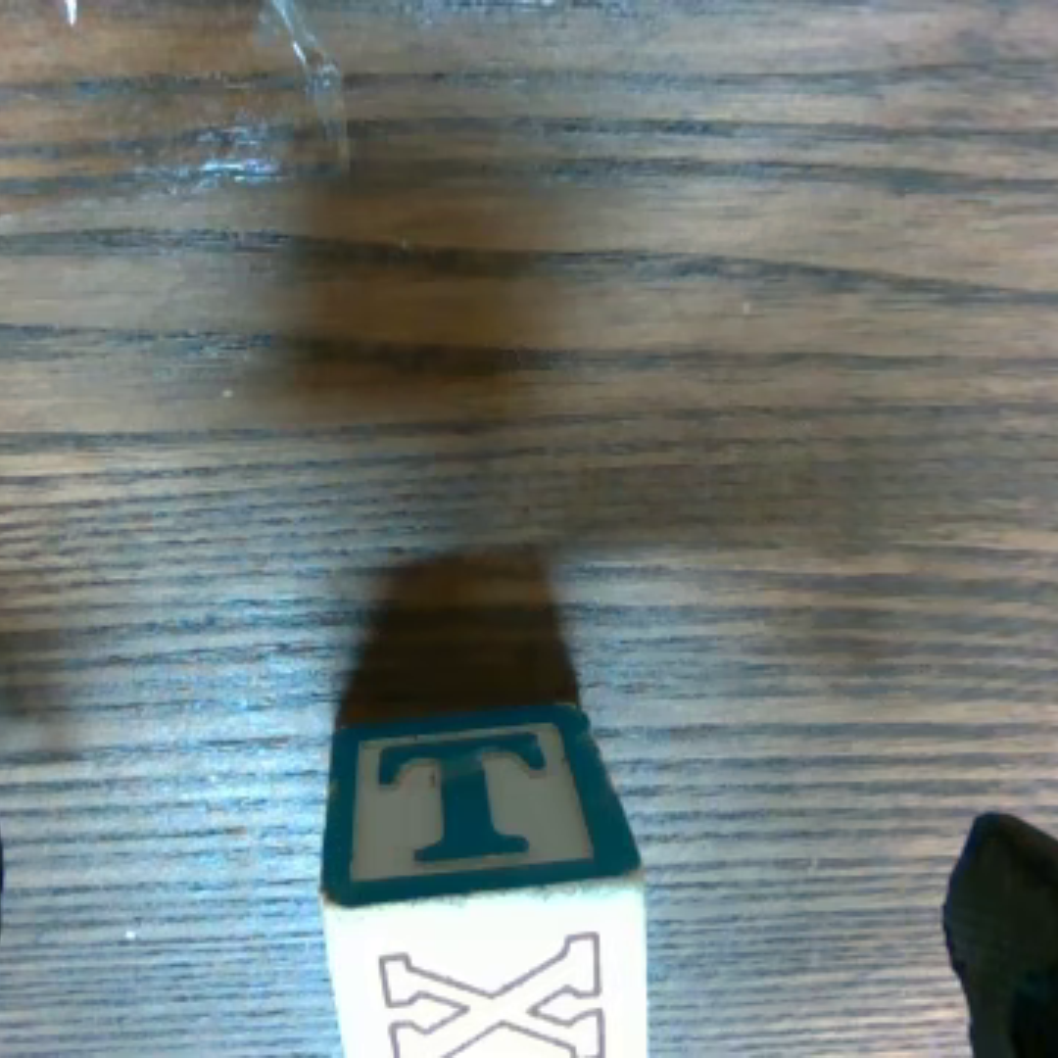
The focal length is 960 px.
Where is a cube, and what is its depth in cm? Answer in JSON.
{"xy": [483, 877], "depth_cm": 8.7}
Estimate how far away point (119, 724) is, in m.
0.11
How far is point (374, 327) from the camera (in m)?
0.10
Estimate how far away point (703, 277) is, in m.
0.10
